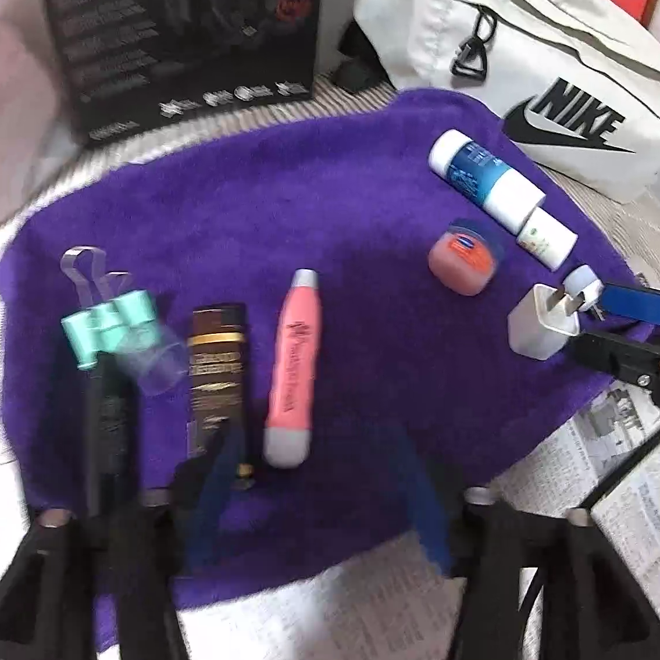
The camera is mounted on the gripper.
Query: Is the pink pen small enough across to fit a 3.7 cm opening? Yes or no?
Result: yes
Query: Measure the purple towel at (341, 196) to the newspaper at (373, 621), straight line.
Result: around 22.0 cm
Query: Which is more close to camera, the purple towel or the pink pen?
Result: the pink pen
